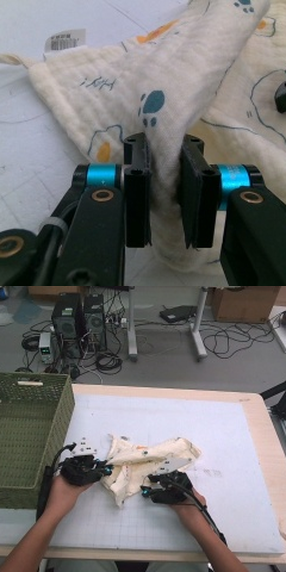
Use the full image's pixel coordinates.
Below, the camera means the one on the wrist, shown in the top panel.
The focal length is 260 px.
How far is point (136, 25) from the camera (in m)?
0.225
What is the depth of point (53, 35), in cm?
20.6
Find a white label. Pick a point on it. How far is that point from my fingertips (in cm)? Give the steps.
Where the fingertips would meet: pixel (157, 160), depth ≈ 11.4 cm
White label: pixel (64, 41), depth ≈ 20.0 cm
Forward = object depth - fingertip depth = 20.0 - 11.4 = 8.6 cm
Right of the fingertips ≈ -6.5 cm
Down from the fingertips ≈ -8.7 cm
Distance = sqrt(forward^2 + right^2 + down^2) = sqrt(8.6^2 + (-6.5)^2 + (-8.7)^2) = 13.9 cm
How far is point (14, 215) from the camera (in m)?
0.128
